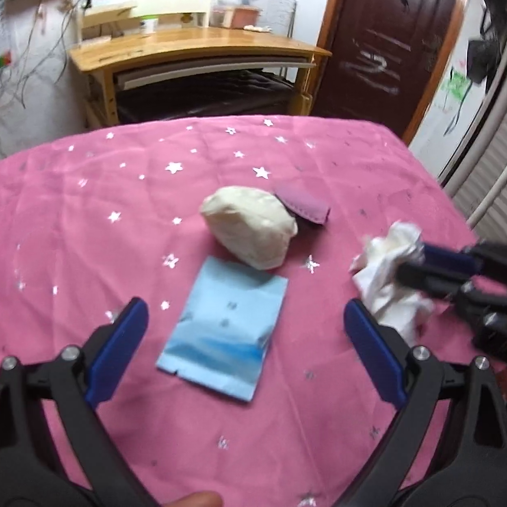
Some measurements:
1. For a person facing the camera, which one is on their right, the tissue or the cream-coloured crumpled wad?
the cream-coloured crumpled wad
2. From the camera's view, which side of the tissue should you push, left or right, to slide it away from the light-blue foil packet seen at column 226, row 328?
left
